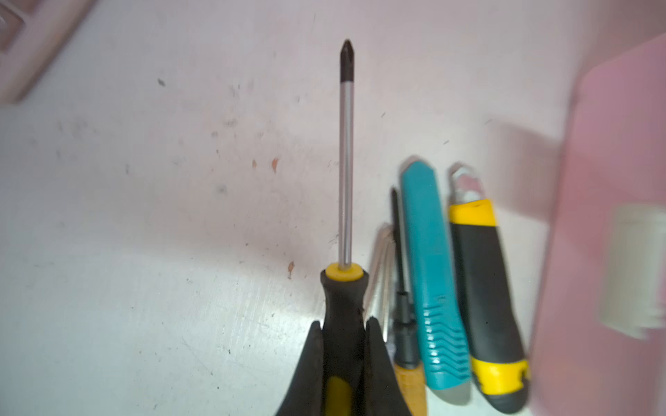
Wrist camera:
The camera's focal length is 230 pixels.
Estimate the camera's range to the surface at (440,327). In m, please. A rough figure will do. 0.15m.
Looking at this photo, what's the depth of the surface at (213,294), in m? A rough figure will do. 0.15m.
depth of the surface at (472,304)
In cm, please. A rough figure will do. 16cm.
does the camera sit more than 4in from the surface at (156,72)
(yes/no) Yes.
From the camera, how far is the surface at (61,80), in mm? 130mm.
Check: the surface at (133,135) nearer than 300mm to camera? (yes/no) Yes.
